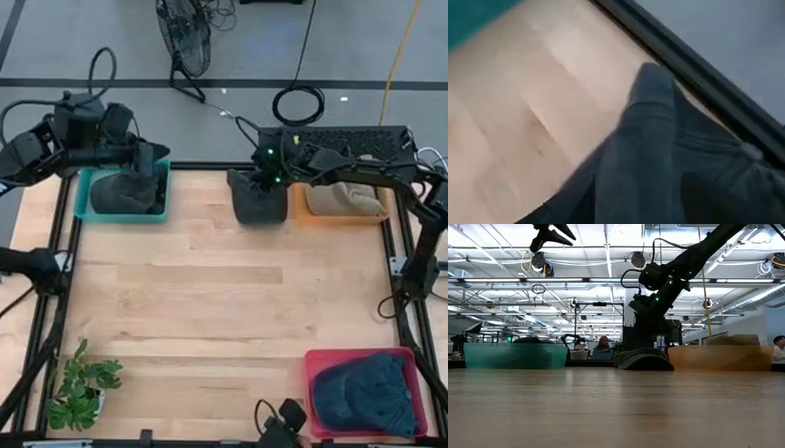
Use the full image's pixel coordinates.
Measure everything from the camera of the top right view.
Is 10 centimetres more than the distance from the fingertips to the hat seen at (x=652, y=144)?
a: Yes b: No
a: Yes
